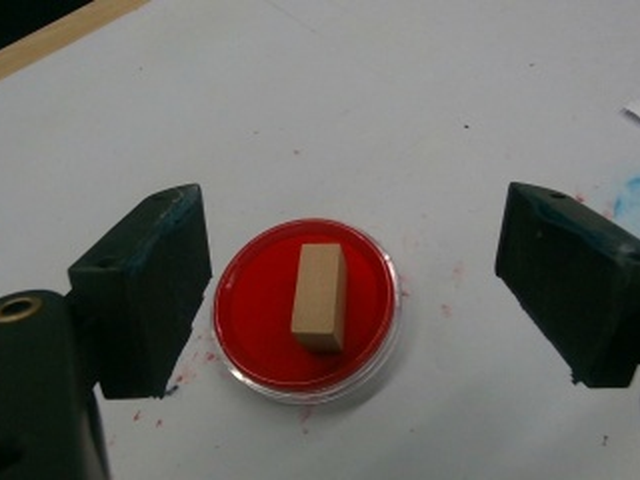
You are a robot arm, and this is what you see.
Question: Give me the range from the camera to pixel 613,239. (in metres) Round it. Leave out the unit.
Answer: 0.08

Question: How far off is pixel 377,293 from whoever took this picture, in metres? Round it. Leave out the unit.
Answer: 0.17

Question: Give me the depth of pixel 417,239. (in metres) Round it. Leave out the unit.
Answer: 0.20

